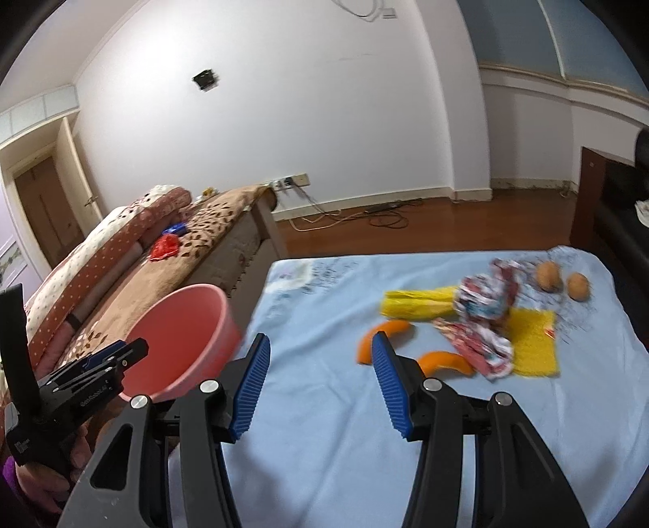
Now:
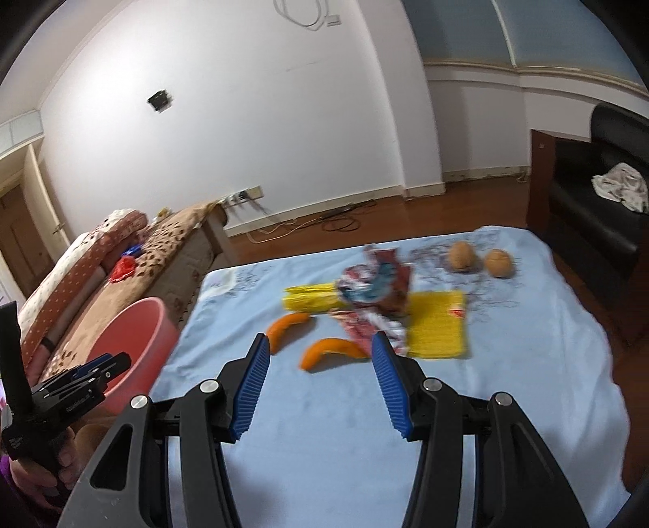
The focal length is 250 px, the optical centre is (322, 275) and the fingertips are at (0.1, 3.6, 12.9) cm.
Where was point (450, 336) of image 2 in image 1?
[544, 355]
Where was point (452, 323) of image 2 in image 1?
[546, 342]
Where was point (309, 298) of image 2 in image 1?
[414, 305]
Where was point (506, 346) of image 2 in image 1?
[585, 368]
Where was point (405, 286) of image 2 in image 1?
[511, 302]
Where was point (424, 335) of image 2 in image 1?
[524, 353]
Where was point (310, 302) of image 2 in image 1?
[413, 309]
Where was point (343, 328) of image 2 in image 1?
[452, 341]
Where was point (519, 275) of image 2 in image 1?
[592, 300]
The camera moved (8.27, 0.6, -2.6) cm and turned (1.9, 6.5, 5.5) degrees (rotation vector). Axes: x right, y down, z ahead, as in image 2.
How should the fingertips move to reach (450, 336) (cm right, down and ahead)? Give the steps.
Match in image 1: (544, 355)
Lens distortion: too large to triangulate
Depth by eye ≈ 20.2 cm
Right of the camera ≈ 11.6 cm
Down from the camera ≈ 5.5 cm
Offset = (right, down, depth) - fingertips = (11.6, 5.5, 20.2) - (0.1, 3.6, 12.9) = (11.5, 1.9, 7.3) cm
Between the fingers? no
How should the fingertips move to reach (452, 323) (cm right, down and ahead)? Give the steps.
Match in image 1: (546, 342)
Lens distortion: too large to triangulate
Depth by eye ≈ 21.0 cm
Right of the camera ≈ 12.3 cm
Down from the camera ≈ 4.5 cm
Offset = (right, down, depth) - fingertips = (12.3, 4.5, 21.0) - (0.1, 3.6, 12.9) = (12.2, 0.9, 8.1) cm
Between the fingers? no
